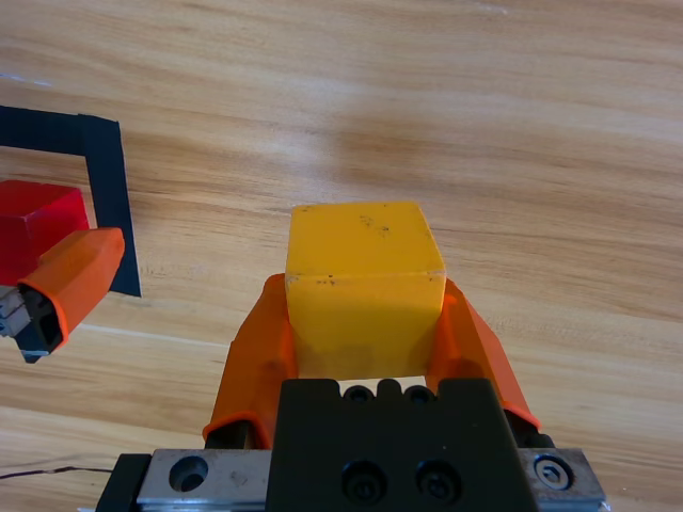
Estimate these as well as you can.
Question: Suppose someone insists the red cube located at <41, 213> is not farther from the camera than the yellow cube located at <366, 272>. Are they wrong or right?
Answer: wrong

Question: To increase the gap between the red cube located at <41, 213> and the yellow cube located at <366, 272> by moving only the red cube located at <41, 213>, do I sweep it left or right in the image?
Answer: left

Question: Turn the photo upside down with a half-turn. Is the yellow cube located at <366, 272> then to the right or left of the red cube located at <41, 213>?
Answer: left

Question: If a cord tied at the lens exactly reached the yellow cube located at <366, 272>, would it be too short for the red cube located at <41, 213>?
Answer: yes

